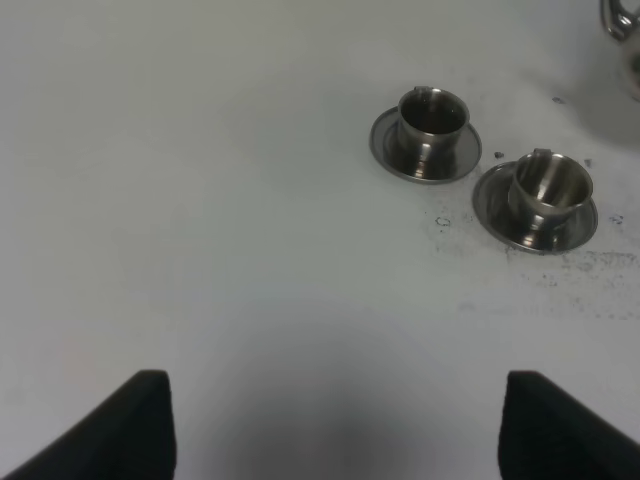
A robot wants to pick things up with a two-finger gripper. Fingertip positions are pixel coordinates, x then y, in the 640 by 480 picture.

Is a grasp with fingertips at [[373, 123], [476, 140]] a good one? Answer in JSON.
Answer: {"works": true}

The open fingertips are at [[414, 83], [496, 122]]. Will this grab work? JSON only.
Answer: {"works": false, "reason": "misses"}

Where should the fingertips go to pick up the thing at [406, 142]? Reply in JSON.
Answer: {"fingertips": [[373, 133], [472, 155]]}

